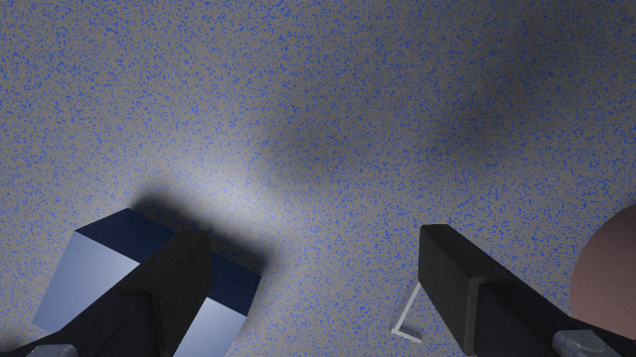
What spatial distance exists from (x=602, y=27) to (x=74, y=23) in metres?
0.260

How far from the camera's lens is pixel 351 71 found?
0.166 meters

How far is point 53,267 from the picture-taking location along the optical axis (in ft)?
0.596

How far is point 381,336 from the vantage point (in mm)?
188

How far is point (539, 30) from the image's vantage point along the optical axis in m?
0.163

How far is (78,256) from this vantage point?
13.9 centimetres

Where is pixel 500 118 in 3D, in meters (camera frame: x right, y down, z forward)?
(0.093, -0.031, 0.170)

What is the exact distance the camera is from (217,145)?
17.2 centimetres

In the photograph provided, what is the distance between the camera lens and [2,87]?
0.167 m

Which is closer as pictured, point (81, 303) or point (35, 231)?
point (81, 303)

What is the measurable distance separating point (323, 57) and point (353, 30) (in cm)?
1.9

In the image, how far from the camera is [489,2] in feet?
0.529

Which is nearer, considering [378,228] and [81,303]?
[81,303]

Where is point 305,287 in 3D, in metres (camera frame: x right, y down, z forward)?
(-0.007, 0.060, 0.184)

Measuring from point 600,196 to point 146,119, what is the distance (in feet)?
0.792

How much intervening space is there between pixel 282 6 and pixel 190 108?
68 millimetres

